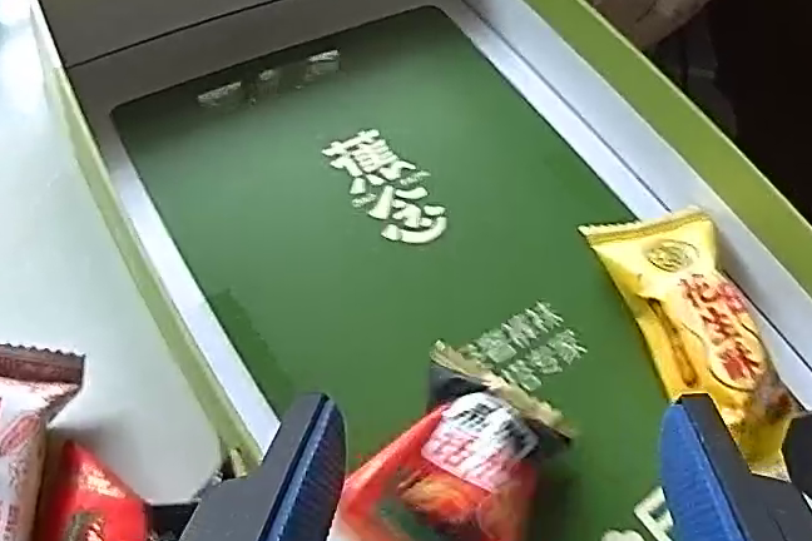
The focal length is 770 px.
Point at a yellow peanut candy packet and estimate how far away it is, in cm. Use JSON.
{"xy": [699, 328], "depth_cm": 18.3}
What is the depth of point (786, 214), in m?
0.20
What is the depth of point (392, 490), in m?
0.14
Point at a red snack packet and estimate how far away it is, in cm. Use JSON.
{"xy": [94, 521], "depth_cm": 12.5}
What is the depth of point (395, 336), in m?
0.18
